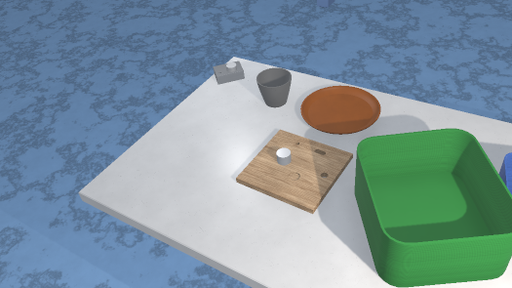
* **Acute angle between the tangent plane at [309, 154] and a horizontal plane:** 1°
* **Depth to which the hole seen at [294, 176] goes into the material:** 4 mm
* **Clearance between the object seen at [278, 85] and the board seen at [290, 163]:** 93 mm
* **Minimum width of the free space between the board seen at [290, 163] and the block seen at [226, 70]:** 254 mm
